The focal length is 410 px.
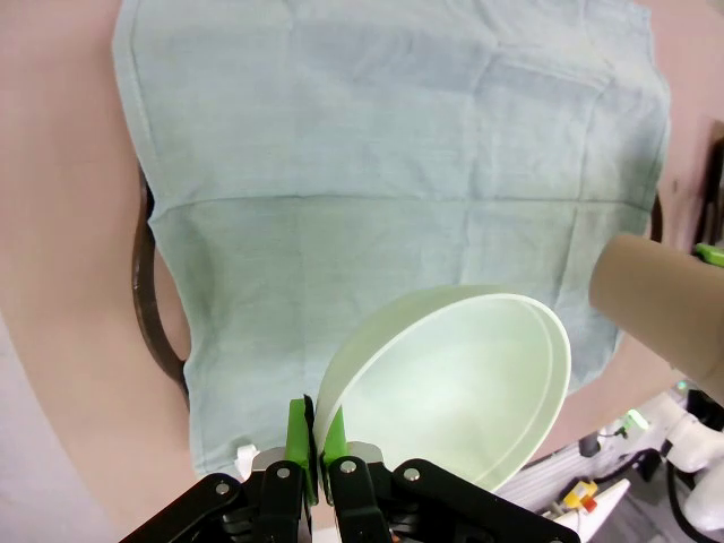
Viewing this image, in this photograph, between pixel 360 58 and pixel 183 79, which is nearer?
pixel 183 79

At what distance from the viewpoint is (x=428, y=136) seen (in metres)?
0.23

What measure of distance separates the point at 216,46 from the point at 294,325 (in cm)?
17.1

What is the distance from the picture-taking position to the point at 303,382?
0.28 metres

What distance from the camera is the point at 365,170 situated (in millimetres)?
234

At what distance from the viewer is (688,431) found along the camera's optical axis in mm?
628

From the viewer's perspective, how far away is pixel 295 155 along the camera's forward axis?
21.9 centimetres

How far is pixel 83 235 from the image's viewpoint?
20.2 cm

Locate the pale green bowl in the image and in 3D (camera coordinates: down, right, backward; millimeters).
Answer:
[453, 390], at (51, 46, -179)

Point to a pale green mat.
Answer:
[385, 170]

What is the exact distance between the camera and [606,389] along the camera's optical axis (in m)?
0.45

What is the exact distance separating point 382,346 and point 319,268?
0.431 feet

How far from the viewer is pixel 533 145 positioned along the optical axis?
0.26 meters

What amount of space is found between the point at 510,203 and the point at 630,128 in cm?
13.8

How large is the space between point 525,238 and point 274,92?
0.675 feet

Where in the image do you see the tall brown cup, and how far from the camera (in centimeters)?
[662, 311], 19.9 centimeters

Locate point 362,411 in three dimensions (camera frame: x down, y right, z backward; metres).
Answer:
(0.056, 0.004, -0.171)

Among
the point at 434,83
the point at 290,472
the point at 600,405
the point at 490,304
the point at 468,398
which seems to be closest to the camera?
the point at 290,472

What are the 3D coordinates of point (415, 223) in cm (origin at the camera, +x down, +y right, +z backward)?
(-3.6, 4.0, -25.8)

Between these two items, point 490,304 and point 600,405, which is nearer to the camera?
point 490,304
